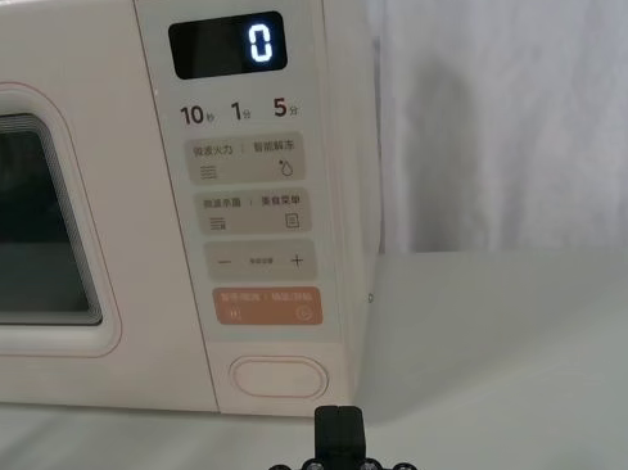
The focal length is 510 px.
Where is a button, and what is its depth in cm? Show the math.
Location: (278, 376)
Edges: (233, 376), (326, 376)
Span in pixels = 326 - 233 = 93 px
Physical span ≈ 5.5 cm
Distance from the camera = focal length · physical span / span in pixels = 510 · 5.5 / 93 = 30.2 cm
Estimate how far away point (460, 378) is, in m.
0.337
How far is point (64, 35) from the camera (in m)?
0.233
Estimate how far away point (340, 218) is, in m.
0.258
